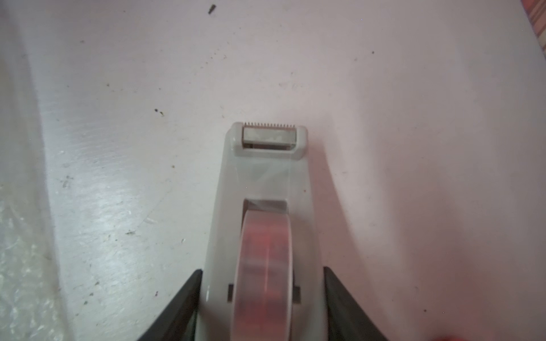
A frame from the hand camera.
The gripper should point straight at the grey tape dispenser seen at (263, 177). How far must it move in each in-plane direction?

left: 0.2 centimeters, then up: 4.0 centimeters

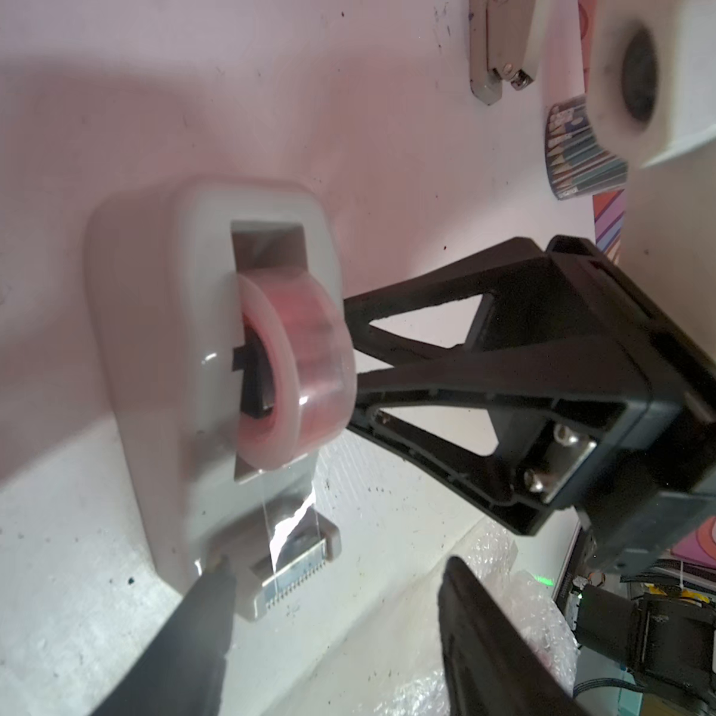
The gripper should point straight at the toothed cutter seen at (292, 579). How far must it move in each in-plane direction?

left: 1.2 centimeters, then down: 2.5 centimeters

